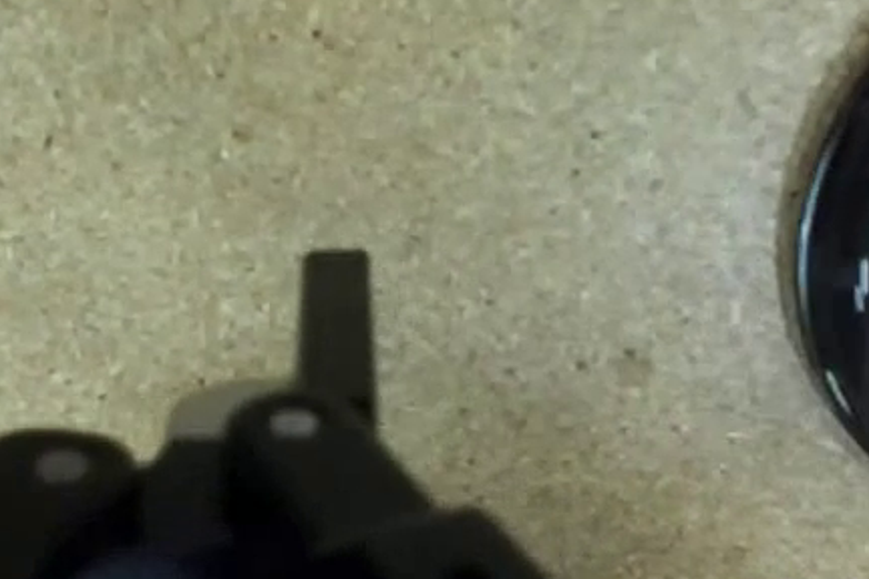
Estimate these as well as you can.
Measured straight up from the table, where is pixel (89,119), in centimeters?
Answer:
around 0.0 centimetres
